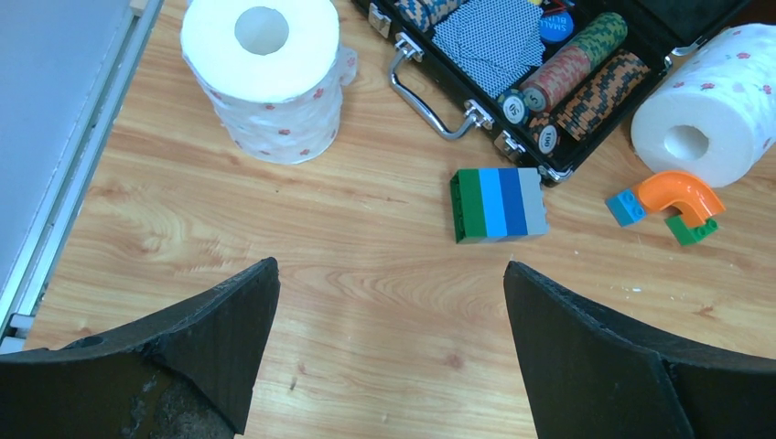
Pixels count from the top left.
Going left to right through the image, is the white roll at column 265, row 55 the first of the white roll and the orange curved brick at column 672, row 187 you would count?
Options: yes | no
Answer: yes
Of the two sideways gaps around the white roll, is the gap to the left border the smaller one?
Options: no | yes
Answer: yes
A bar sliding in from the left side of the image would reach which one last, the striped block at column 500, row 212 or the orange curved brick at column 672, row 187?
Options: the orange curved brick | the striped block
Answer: the orange curved brick
